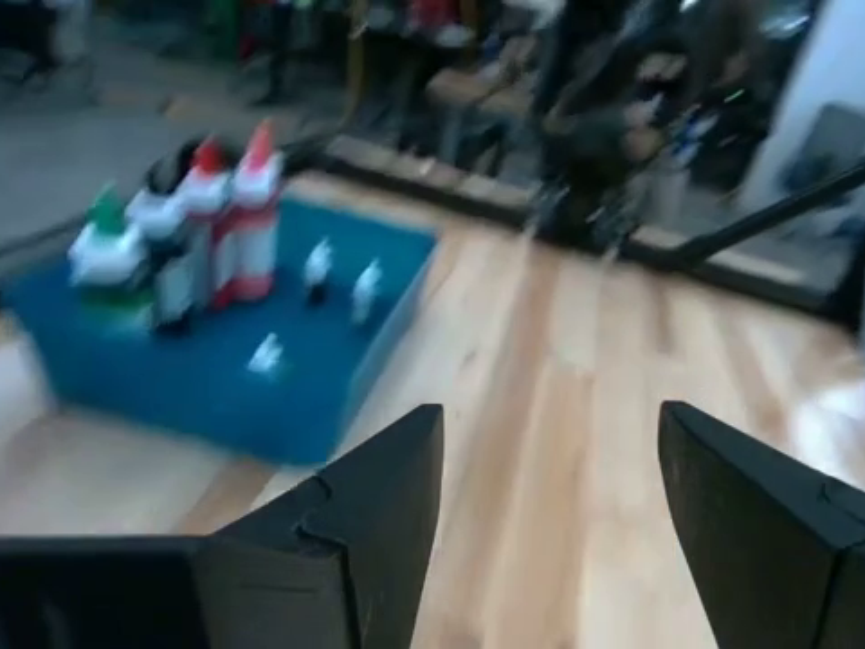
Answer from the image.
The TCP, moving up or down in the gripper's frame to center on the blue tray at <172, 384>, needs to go 7.5 centimetres down.
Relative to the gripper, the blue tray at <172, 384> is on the left.
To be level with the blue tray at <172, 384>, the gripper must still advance 17.8 centimetres.
